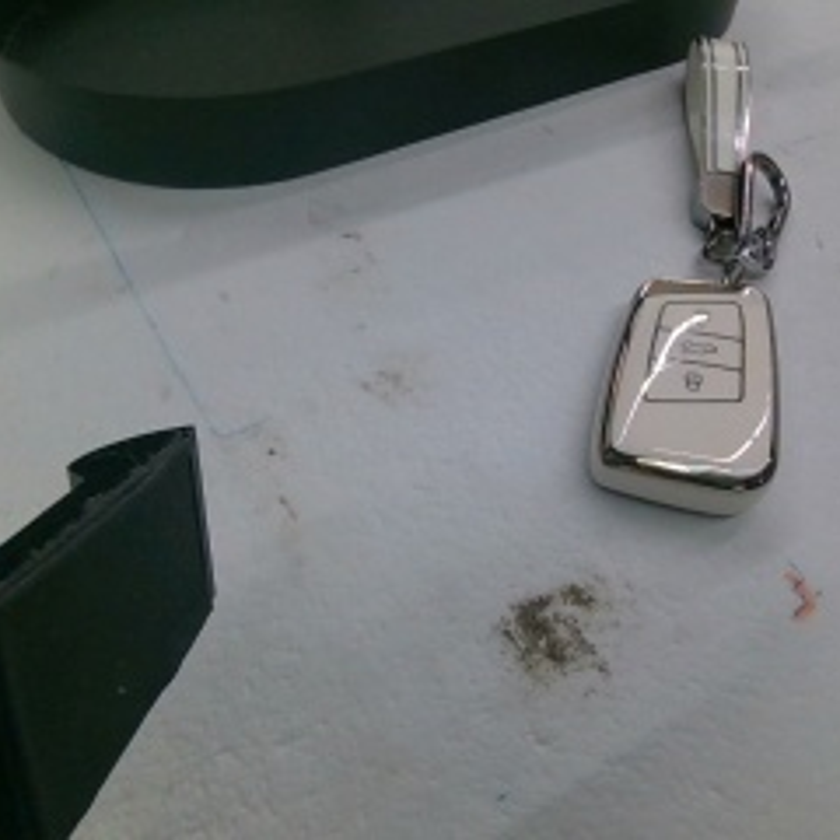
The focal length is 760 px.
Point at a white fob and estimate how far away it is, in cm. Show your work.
Position in the image: (687, 418)
Edge pixels: (603, 397), (775, 397)
Apparent size = 775 − 603 = 172 px
Real size ≈ 4.0 cm
Distance = focal length × real size / apparent size = 760 × 4.0 / 172 = 17.7 cm
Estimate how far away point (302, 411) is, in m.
0.187
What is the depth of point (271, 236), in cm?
22.2
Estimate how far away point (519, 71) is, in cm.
25.1
